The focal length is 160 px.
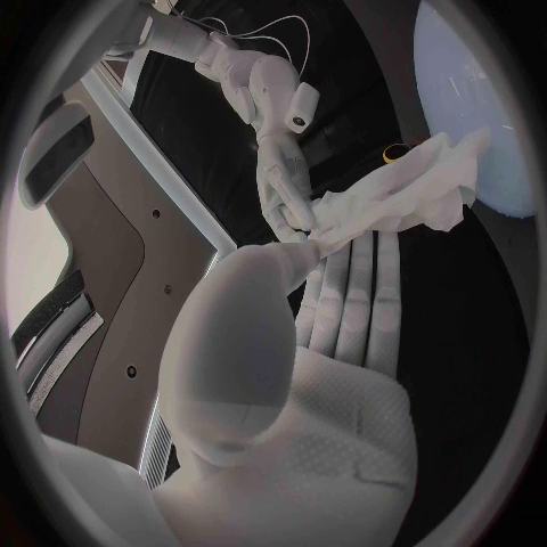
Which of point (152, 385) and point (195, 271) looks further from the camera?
point (195, 271)

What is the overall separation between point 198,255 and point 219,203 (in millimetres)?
471

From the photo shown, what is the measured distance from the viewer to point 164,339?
0.98m

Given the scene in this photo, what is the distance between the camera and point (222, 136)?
996 mm

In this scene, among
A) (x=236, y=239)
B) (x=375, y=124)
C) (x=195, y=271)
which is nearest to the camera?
(x=375, y=124)

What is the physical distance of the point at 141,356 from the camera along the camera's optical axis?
819 mm

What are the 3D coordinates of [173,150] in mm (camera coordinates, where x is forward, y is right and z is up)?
(1128, -981, 963)

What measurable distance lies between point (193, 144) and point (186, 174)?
30.6 centimetres

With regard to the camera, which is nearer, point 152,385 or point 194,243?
point 152,385

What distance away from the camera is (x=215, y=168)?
3.920 feet

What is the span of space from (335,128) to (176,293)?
156.0 cm

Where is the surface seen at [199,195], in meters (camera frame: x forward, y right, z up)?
(1.420, -0.779, 0.662)

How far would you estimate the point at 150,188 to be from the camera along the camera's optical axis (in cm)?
104.2

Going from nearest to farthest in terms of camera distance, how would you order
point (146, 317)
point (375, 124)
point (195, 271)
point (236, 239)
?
point (375, 124), point (146, 317), point (195, 271), point (236, 239)

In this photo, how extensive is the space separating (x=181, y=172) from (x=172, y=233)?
1.807 feet

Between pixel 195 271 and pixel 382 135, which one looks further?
pixel 195 271

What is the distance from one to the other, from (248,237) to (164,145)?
120.1 cm

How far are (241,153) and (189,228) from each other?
72.1 cm

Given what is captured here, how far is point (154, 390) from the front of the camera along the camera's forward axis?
0.82 metres

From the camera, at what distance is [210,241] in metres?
1.46

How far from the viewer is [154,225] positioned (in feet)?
3.42

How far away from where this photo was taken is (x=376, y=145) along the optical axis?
0.77m

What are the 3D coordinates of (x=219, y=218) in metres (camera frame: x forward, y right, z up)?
(1.560, -0.597, 0.488)
